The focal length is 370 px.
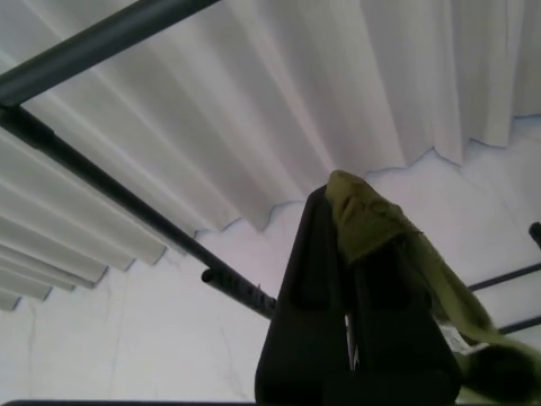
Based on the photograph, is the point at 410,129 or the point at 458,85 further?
the point at 410,129

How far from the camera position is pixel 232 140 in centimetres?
126.0

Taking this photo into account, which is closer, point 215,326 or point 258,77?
point 258,77

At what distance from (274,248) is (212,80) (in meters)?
0.707

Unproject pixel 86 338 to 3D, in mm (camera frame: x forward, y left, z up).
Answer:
(1682, 805, -601)

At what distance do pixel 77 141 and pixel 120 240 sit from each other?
514 mm

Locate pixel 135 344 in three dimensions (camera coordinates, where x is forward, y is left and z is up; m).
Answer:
(1.550, 0.545, -0.583)

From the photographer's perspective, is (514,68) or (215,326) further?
(215,326)

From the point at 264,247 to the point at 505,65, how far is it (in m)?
1.048

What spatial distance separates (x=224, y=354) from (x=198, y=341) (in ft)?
0.441

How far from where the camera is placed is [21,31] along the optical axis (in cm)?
90.4

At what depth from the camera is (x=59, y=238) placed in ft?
5.042

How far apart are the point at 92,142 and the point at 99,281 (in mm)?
892

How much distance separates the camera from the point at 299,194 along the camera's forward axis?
1475 millimetres

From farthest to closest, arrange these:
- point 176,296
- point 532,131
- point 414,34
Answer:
point 176,296 → point 532,131 → point 414,34

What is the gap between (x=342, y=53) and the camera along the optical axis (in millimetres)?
1027

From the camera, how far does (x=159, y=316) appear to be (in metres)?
1.571

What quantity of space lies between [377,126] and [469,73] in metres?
0.327

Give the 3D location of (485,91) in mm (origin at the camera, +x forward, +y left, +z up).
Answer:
(1099, -688, 355)

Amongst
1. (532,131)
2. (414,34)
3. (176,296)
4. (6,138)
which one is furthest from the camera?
(176,296)

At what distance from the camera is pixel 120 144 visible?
1.187 m

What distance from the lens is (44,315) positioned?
188.0 centimetres

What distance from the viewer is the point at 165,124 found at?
1.105 meters
